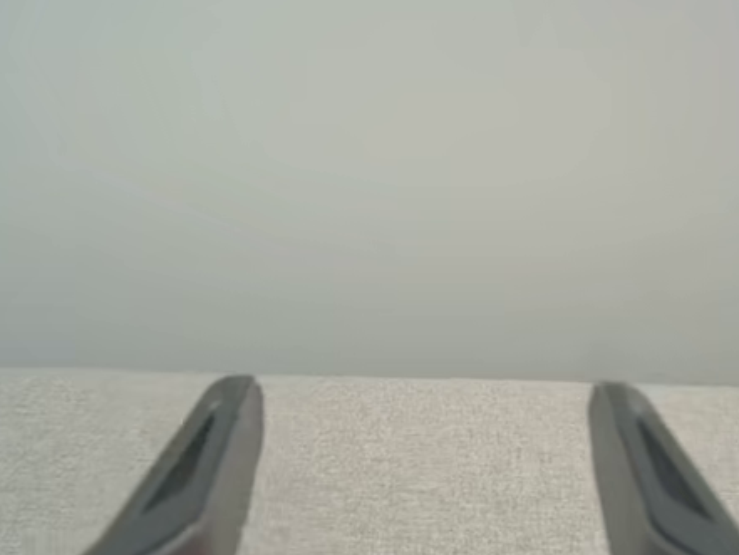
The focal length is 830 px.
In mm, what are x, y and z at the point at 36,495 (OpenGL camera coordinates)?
(-147, -97, -362)

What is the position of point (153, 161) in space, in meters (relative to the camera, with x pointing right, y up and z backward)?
(-0.157, 0.083, -0.608)

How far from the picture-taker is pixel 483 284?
616mm

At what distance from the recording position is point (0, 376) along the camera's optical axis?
472mm

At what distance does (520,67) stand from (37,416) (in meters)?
0.355

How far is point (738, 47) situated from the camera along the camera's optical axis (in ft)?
1.667

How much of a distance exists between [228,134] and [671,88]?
29.8 centimetres

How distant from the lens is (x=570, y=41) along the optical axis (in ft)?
1.710

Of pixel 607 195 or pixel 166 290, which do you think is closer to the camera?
pixel 607 195

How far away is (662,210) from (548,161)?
0.285 ft

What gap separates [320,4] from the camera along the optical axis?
53.3 centimetres

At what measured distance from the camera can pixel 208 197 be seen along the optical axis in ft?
2.018

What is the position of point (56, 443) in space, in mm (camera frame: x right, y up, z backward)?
(-152, -81, -400)

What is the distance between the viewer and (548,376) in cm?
64.7

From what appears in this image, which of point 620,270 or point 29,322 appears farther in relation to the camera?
point 29,322

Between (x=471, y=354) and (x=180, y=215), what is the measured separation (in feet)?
0.815

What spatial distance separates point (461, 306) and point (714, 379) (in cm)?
20.6

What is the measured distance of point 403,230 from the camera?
603 mm

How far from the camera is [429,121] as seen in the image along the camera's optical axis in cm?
56.1

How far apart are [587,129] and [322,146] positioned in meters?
0.180
